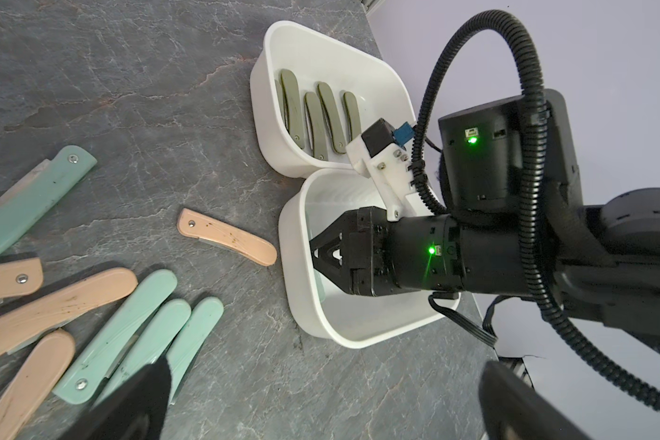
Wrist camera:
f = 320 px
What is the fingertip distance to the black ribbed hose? Approx. 13.2 cm.
